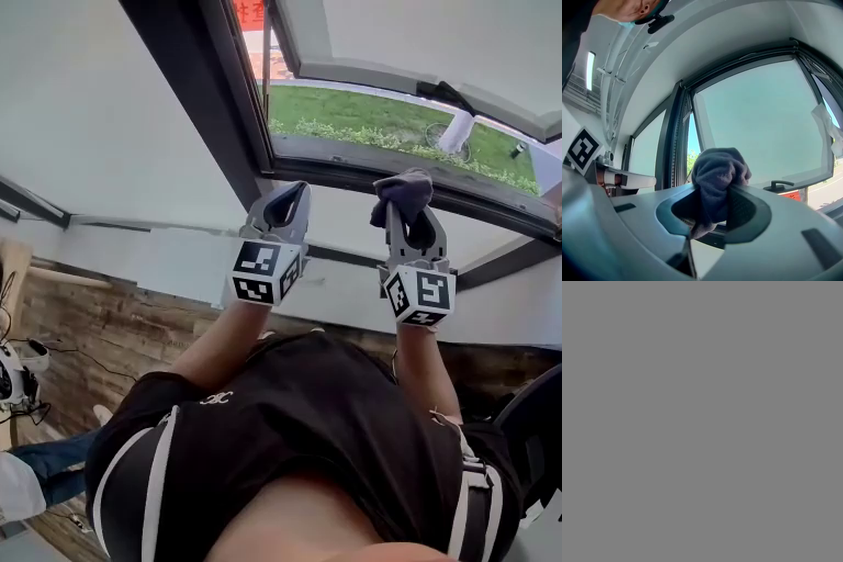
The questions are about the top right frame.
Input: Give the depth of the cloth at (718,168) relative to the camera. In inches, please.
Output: 3.4 inches.
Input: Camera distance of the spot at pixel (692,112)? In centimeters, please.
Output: 57.6 centimeters.
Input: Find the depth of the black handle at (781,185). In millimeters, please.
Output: 289 millimeters.
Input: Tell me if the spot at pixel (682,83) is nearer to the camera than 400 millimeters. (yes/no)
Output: No.
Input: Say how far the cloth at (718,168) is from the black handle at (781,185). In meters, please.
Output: 0.494 meters.
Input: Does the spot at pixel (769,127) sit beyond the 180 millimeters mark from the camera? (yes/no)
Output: Yes.
